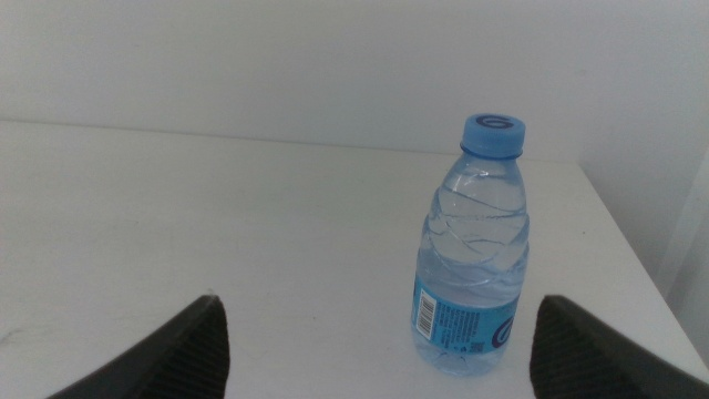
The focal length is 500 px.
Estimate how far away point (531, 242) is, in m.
0.46
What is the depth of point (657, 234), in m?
0.65
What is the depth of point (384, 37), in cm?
56.7
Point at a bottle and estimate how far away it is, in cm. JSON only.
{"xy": [473, 249], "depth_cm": 26.9}
